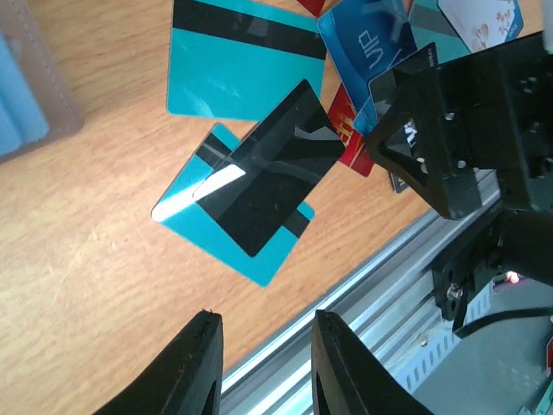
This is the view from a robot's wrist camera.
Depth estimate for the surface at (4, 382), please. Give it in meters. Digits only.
0.156

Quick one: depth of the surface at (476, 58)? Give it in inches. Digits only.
5.9

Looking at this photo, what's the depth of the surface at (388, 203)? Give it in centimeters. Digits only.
27.2

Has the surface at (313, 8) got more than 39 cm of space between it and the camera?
no

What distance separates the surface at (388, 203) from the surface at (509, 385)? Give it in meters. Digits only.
0.396

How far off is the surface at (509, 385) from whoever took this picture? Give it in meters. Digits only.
0.510

